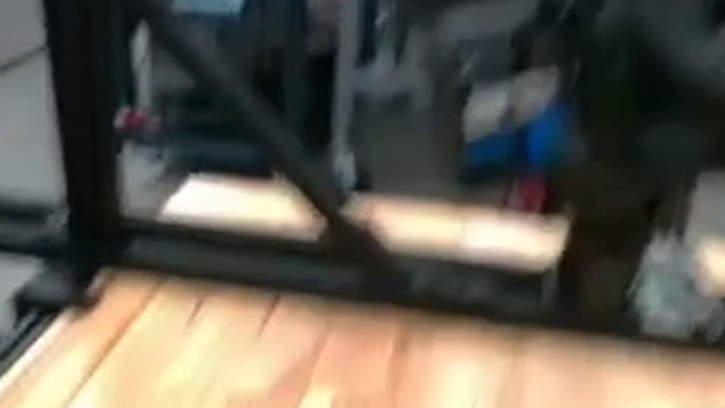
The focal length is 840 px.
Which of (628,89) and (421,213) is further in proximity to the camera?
(421,213)

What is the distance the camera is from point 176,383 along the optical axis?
1.622ft

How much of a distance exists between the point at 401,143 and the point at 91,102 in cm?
229.7

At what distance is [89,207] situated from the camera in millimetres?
596

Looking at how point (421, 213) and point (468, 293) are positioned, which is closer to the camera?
point (468, 293)

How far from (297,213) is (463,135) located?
1.496ft

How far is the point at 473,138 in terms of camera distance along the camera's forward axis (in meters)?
0.26

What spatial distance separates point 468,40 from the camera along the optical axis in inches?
9.87

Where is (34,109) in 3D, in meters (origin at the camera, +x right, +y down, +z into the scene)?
(-1.217, -0.343, 3.104)

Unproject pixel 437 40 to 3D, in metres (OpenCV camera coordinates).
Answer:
(0.021, -0.046, 0.250)

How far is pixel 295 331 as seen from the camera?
557 millimetres

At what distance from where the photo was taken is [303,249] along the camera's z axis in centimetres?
62.5

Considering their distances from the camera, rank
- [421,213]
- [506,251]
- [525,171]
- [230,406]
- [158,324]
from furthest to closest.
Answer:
[421,213], [506,251], [158,324], [230,406], [525,171]

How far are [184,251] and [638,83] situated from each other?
430 mm

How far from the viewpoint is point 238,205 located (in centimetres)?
71.4

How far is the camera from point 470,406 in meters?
0.49

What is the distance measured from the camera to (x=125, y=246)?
618 mm

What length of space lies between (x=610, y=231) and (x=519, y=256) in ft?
0.38

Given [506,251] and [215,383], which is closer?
[215,383]

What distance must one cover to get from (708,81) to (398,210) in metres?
0.50

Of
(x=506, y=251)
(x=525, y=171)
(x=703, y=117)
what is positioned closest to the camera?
(x=703, y=117)

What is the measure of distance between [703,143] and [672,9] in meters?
0.04

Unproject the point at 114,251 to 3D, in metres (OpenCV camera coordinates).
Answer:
(-0.184, 0.036, 0.612)
